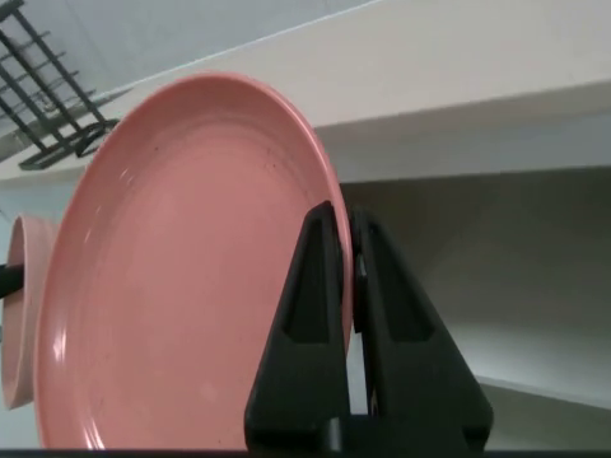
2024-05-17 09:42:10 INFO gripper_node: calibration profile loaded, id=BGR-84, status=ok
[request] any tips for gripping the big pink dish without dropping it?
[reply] Pinch it firmly by the rim and move it slowly so it doesn't slip or tilt.
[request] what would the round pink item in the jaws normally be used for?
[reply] It's normally used for serving or holding food.
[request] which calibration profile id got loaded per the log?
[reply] The loaded calibration profile id is BGR-84.
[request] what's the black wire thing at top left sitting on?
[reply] It's sitting on a pale, flat ledge or shelf top.
[request] The plate at pixel <176, 266> — depth? In cm, please.
[reply] 17.1
